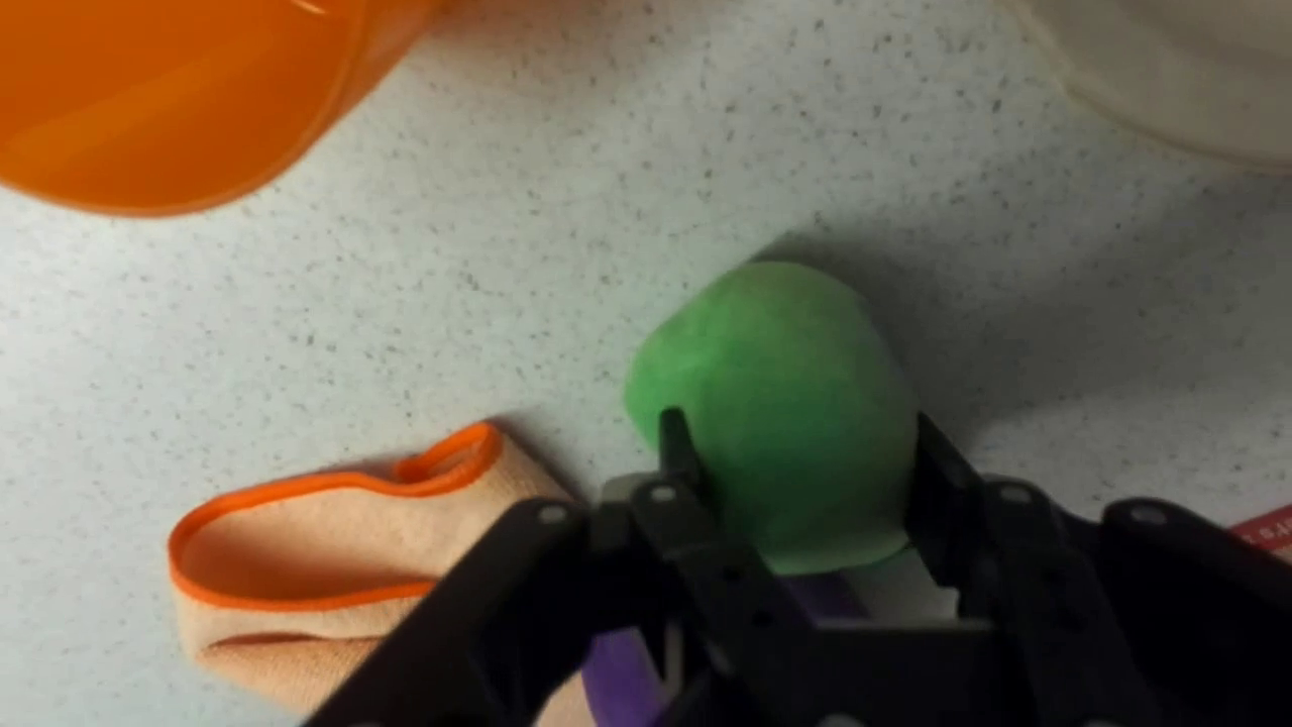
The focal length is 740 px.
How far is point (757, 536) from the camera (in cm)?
14.7
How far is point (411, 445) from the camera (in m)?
0.213
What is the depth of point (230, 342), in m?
0.200
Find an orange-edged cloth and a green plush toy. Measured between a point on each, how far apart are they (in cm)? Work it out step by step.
Orange-edged cloth: pixel (323, 565), depth ≈ 23.3 cm
Green plush toy: pixel (782, 375), depth ≈ 14.4 cm
Offset in the image plane ≈ 14.2 cm
Depth offset = 23.3 − 14.4 = 8.9 cm
Distance = √(offset in the image plane² + depth offset²) = √(14.2² + 8.9²) = 16.8 cm
